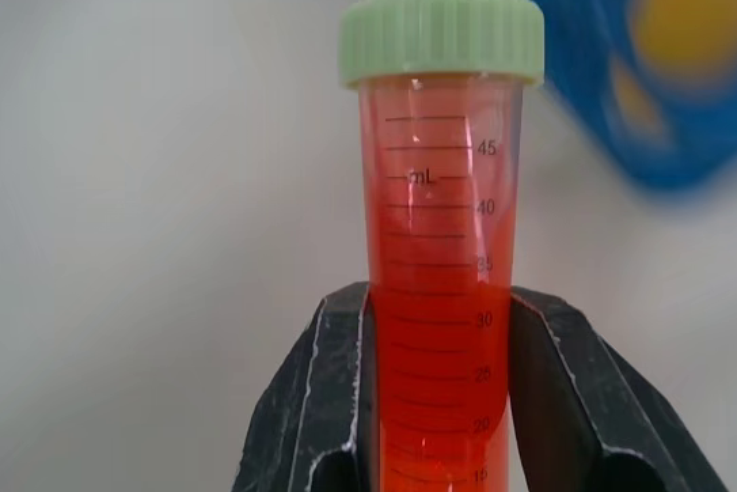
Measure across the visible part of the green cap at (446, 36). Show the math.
Actual span ≈ 3.2 cm
Edge pixels: (339, 38), (543, 35)
Apparent span = √((543 - 339)² + (38 - 35)²) = 204 px
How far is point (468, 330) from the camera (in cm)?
8.5
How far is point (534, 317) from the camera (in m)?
0.083
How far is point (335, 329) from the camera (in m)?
0.078
